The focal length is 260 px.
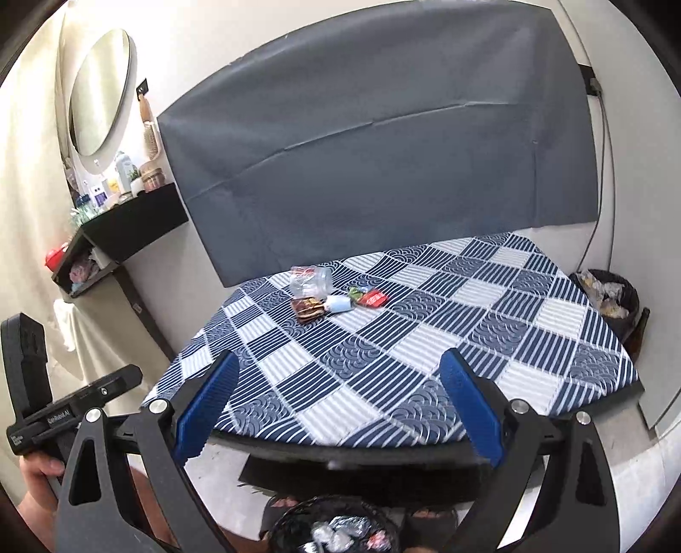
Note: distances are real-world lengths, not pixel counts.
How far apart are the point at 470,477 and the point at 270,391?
0.459 m

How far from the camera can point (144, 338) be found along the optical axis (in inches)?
35.43

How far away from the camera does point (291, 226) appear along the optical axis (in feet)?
2.105

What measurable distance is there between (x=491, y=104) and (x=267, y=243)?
2.146 ft

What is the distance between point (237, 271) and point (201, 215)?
20.5cm

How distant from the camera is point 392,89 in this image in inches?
16.83

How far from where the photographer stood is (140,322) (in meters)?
0.901

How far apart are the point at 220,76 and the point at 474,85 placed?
605mm

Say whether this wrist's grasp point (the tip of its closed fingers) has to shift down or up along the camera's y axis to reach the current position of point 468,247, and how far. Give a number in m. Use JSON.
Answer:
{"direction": "up", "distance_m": 0.114}

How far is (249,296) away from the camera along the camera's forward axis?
0.658m

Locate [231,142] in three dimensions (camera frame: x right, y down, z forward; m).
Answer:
(-0.267, -0.354, 0.553)

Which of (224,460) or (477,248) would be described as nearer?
(477,248)

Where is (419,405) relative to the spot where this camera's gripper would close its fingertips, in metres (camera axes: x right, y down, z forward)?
(0.088, 0.097, 0.124)

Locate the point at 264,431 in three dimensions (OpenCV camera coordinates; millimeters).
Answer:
(-87, 177, 266)

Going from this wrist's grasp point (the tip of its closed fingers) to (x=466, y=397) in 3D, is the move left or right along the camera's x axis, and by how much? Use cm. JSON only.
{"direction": "right", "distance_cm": 4.8}

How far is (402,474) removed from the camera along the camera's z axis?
17.75 inches

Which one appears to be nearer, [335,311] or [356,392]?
[356,392]

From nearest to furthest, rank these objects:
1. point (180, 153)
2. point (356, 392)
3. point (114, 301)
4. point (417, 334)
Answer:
point (356, 392) → point (417, 334) → point (180, 153) → point (114, 301)

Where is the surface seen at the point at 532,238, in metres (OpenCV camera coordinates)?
(0.478, -0.107, 0.503)

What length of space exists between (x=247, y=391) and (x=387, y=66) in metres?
0.662

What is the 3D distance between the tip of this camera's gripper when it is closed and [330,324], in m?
0.322

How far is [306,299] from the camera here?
498mm

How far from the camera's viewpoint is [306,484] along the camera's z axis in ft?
1.589

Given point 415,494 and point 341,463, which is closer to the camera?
point 341,463

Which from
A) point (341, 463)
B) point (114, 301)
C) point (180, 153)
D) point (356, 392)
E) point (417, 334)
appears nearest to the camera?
point (341, 463)

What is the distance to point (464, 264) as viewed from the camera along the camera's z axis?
0.474 m

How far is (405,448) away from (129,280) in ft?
4.022
